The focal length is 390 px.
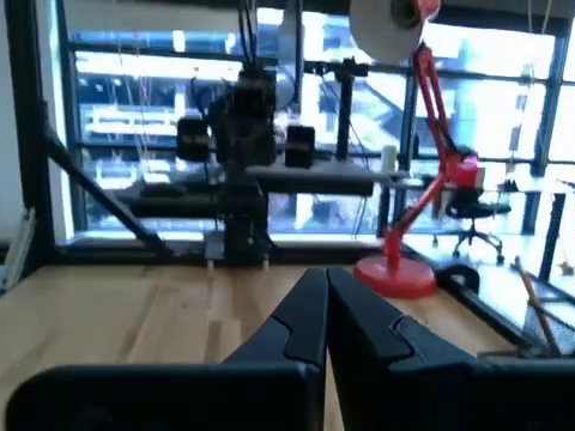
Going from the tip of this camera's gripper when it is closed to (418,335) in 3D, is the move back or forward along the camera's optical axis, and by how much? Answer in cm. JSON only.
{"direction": "back", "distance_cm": 4.2}

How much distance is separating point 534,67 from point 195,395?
4.60 m

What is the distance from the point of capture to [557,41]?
3.69 m

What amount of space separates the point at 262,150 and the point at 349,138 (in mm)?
1094

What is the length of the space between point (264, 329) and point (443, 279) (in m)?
0.69

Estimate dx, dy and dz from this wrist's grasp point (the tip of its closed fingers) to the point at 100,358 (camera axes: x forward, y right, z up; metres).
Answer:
(0.339, -0.227, -0.145)

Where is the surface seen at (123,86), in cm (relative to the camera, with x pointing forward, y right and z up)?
(326.2, -136.0, 107.1)

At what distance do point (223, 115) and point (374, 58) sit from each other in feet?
0.82

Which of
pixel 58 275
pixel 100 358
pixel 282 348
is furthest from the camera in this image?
pixel 58 275

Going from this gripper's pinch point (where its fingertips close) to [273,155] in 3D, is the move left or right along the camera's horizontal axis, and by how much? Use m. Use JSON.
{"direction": "left", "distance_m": 0.030}

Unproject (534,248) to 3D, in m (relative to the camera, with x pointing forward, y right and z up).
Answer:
(3.615, 2.321, -0.310)

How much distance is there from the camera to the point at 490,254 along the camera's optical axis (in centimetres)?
350.1

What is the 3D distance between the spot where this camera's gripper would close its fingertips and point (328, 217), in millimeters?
3208

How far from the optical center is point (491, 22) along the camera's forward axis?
3566 millimetres

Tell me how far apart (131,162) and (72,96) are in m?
0.69

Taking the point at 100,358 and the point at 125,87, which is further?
the point at 125,87

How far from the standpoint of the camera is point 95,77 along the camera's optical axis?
126.43 inches

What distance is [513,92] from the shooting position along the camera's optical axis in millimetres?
3707

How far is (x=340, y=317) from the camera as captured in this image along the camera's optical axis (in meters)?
0.08

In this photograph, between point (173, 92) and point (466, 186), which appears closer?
point (466, 186)

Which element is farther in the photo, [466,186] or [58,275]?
[466,186]

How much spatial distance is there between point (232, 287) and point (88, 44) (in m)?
3.30

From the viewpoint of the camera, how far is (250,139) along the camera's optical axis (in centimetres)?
50.6

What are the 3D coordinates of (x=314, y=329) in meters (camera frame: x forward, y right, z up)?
(0.069, 0.005, -0.020)

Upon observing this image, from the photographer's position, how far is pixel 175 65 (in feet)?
10.79

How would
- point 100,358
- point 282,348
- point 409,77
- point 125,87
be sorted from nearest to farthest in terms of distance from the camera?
point 282,348, point 100,358, point 125,87, point 409,77

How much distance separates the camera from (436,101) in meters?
0.68
